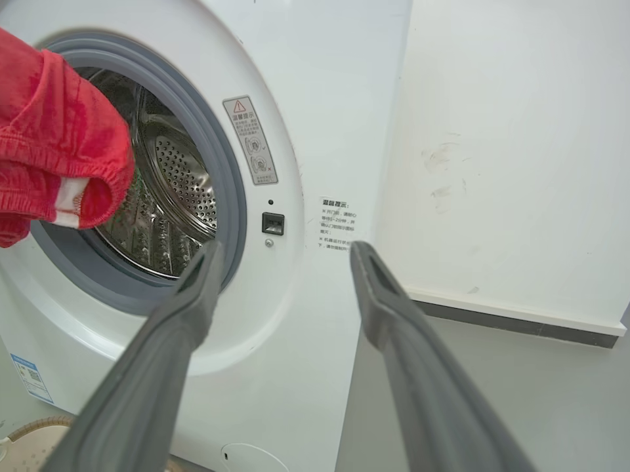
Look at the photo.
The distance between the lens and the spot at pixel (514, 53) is 28.1 inches.
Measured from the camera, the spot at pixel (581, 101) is 28.4 inches away.
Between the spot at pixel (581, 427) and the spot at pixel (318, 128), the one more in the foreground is the spot at pixel (318, 128).
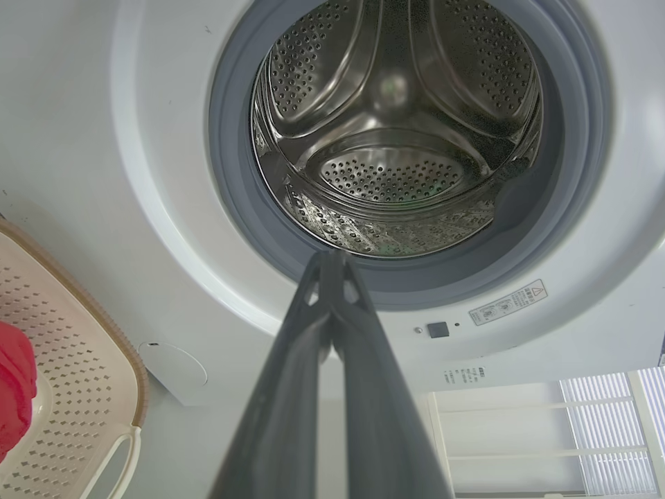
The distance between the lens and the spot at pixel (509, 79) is 22.1 inches.
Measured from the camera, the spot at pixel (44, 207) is 15.2 inches away.
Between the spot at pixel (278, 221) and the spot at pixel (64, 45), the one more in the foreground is the spot at pixel (64, 45).
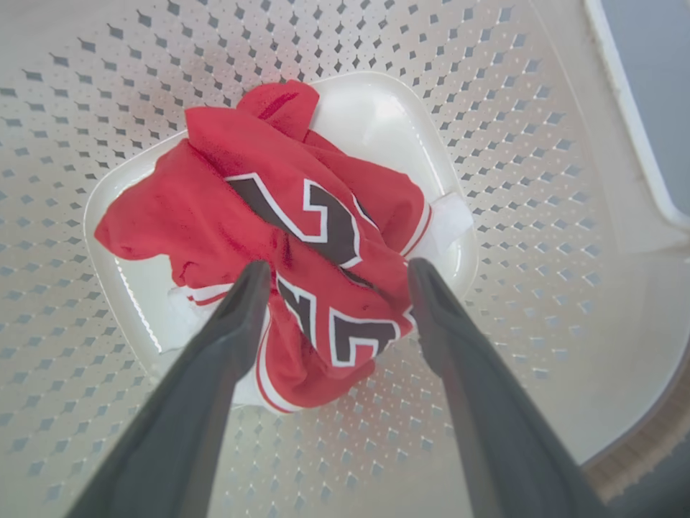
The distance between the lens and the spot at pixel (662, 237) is 5.5 inches.
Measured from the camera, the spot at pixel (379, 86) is 9.8 inches away.
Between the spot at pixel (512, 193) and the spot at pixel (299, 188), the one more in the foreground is the spot at pixel (299, 188).
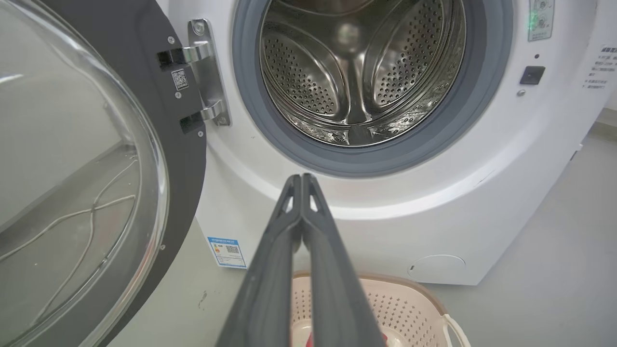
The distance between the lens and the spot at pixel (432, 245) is 17.9 inches.
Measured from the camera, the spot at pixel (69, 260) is 8.8 inches away.
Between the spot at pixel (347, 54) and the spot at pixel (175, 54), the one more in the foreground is the spot at pixel (175, 54).
